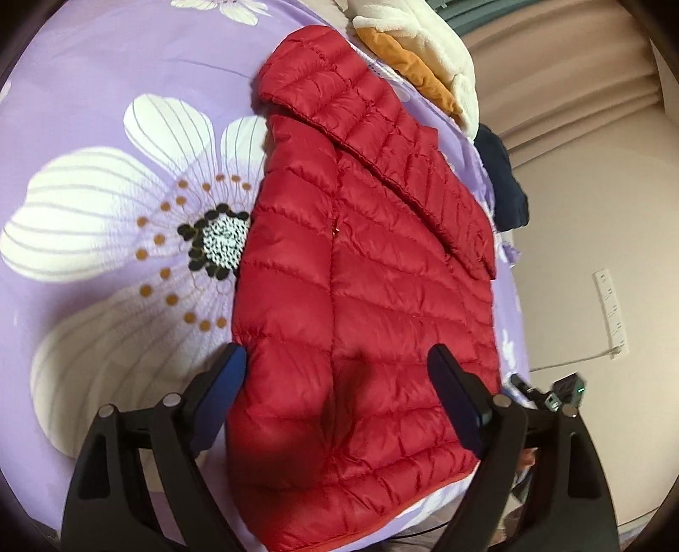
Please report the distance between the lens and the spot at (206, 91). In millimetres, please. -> Maybe 138mm.
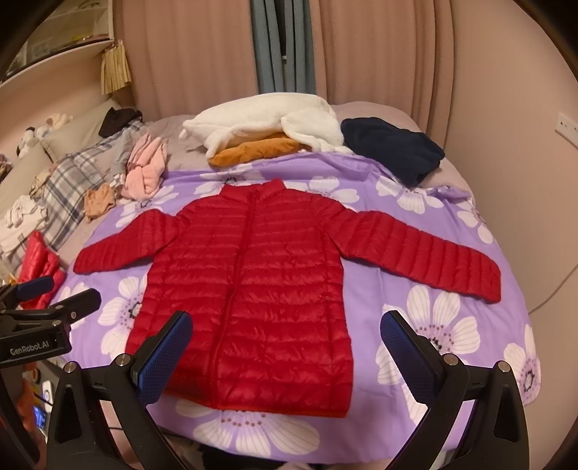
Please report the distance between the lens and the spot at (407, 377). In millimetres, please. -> Maybe 76mm.
